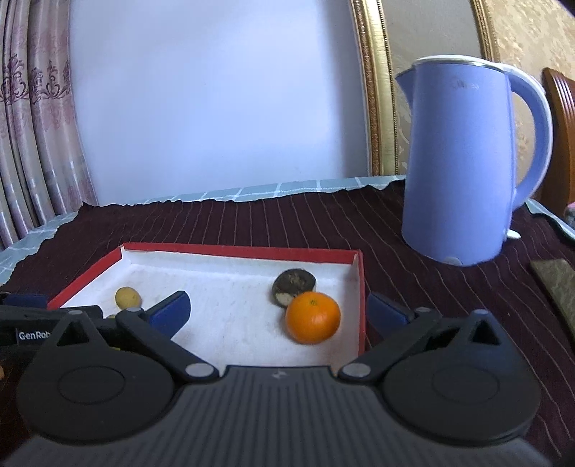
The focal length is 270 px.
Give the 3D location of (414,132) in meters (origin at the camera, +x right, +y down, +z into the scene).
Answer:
(0.160, -0.114, 0.272)

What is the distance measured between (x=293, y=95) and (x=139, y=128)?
1.960 ft

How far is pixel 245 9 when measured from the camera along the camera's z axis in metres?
0.622

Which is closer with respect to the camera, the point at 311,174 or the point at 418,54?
the point at 418,54

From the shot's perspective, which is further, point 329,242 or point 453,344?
point 329,242

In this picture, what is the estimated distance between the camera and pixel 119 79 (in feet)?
2.619

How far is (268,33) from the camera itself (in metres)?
0.650

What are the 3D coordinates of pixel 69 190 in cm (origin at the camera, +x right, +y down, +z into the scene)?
(-99.2, -18.1, 97.4)

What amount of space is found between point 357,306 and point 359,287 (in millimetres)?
17

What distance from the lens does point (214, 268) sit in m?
0.303

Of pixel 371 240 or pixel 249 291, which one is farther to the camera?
pixel 371 240

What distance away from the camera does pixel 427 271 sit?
0.826ft

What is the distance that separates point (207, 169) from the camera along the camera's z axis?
2.937ft

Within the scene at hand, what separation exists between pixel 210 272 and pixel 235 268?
0.035 metres

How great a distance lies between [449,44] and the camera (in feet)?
1.521

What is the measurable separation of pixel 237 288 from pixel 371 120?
55.1 centimetres

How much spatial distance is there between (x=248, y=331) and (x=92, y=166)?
1222 millimetres

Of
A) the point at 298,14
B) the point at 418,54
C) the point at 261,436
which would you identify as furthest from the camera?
the point at 298,14

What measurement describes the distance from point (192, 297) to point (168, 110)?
0.801 metres

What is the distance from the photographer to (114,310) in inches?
10.07

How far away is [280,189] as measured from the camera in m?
0.583

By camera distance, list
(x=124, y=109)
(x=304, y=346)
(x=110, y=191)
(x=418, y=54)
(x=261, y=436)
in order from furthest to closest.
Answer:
(x=110, y=191), (x=124, y=109), (x=418, y=54), (x=304, y=346), (x=261, y=436)

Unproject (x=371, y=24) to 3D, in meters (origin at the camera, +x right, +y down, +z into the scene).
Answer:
(0.230, -0.507, 0.490)
